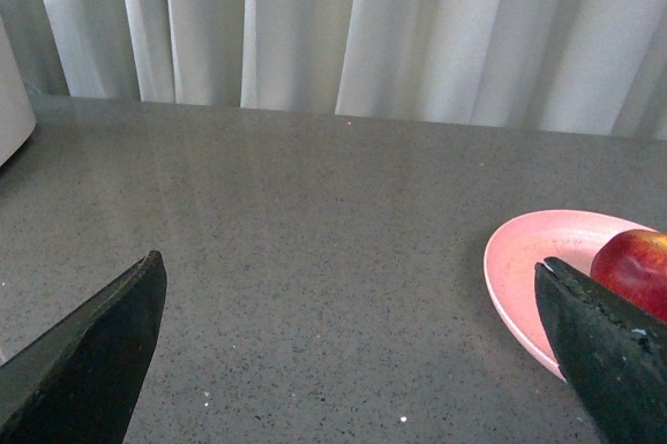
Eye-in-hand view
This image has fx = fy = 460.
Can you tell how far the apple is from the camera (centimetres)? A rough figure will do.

36 cm or so.

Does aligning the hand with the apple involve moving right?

yep

